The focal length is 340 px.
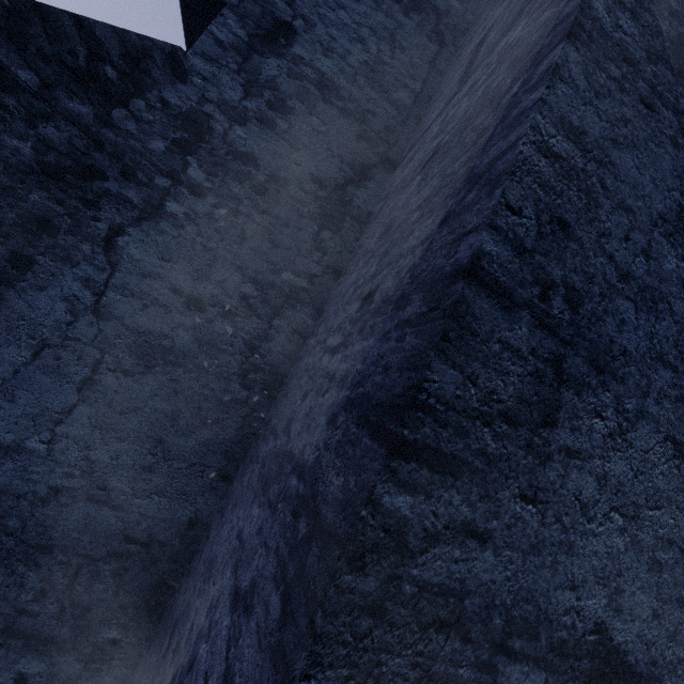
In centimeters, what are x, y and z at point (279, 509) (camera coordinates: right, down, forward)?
(-29, 79, 161)

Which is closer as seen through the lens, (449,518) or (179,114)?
(449,518)

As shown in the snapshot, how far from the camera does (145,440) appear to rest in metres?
2.96

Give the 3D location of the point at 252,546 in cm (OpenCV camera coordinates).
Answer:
(-44, 101, 168)

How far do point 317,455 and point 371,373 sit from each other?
0.44 metres

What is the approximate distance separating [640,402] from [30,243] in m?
4.19

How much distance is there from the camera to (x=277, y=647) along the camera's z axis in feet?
3.30

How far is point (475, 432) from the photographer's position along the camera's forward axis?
108 cm

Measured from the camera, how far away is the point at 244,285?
3367 mm

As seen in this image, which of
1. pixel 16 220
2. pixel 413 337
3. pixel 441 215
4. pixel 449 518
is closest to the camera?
pixel 449 518

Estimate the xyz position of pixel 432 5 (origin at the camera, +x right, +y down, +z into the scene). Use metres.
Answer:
(1.19, -4.42, 4.50)

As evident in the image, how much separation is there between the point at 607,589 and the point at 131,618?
3387mm

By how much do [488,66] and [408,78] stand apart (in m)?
2.33

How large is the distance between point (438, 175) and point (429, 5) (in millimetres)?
4166

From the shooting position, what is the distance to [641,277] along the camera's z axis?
1.40m

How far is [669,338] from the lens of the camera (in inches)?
56.0

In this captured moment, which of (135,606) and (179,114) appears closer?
(135,606)

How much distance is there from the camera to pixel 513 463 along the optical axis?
3.64ft

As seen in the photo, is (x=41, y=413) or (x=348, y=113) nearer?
(x=41, y=413)

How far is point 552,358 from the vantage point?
121cm

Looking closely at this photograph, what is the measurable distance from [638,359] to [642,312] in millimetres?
198

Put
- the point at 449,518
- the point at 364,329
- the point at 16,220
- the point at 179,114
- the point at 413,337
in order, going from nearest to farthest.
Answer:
the point at 449,518 < the point at 413,337 < the point at 364,329 < the point at 16,220 < the point at 179,114

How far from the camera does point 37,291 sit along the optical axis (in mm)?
2832
